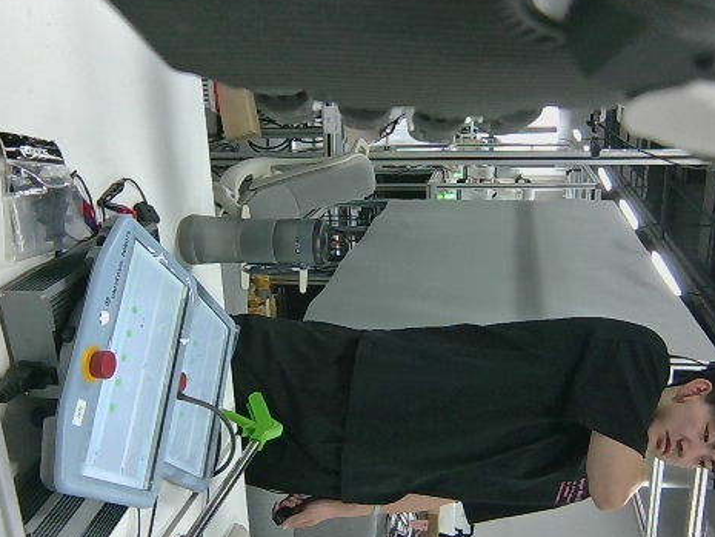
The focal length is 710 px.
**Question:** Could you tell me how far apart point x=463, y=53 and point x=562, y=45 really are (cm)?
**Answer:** I get 1.3 cm.

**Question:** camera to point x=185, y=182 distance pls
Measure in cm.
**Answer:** It's 116.6 cm away.

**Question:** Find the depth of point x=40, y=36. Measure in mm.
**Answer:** The camera is 790 mm from point x=40, y=36.

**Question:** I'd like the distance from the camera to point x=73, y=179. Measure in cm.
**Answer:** Roughly 83.1 cm from the viewpoint.

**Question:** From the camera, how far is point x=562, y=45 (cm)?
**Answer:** Roughly 9.2 cm from the viewpoint.

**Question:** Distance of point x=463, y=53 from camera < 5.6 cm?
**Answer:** No

